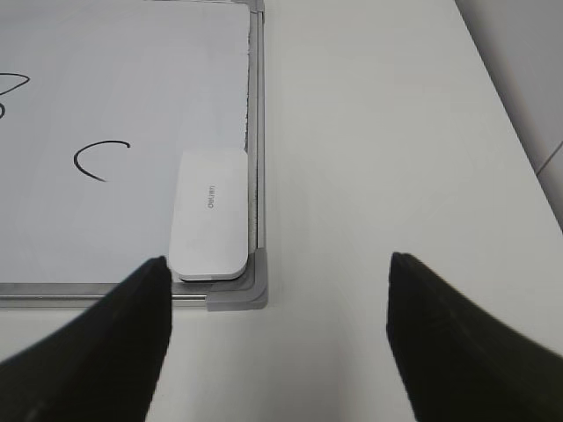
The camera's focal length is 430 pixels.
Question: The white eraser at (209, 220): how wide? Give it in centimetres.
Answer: 6.0

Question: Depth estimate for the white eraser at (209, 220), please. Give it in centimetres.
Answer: 34.9

